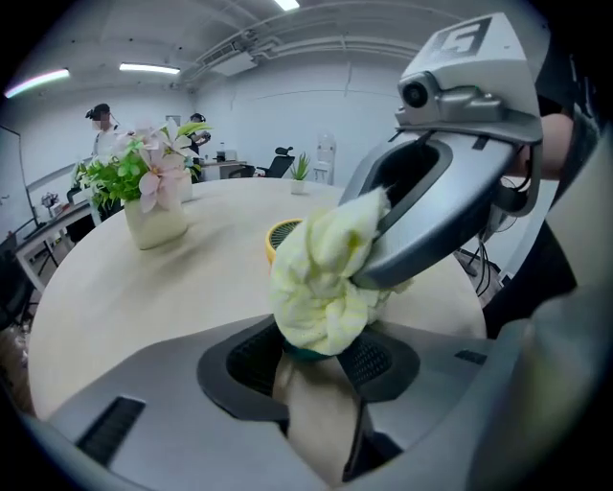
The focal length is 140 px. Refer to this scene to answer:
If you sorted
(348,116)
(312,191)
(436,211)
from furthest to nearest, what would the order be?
(348,116)
(312,191)
(436,211)

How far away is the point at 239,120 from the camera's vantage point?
2591 mm

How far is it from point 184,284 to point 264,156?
3402 millimetres

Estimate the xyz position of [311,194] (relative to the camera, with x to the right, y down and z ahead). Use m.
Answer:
(0.021, -0.182, 0.506)

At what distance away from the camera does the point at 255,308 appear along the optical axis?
0.124 m

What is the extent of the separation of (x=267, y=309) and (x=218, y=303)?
0.049m

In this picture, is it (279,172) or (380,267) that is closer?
(380,267)

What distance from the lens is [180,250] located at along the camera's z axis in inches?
6.91

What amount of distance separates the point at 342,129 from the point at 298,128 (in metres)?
0.838

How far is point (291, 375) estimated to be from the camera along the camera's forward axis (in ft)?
0.268

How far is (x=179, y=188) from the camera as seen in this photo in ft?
0.597

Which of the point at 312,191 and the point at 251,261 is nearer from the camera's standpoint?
the point at 251,261

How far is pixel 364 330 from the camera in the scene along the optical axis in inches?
3.00

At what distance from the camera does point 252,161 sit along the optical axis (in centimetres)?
296.7

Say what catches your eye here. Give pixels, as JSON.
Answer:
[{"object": "white vase", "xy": [153, 222]}]

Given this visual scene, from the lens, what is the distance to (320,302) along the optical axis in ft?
0.269

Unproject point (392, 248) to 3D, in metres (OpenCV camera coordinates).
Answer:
(0.044, 0.002, 0.067)

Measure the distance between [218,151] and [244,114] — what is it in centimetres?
107.2
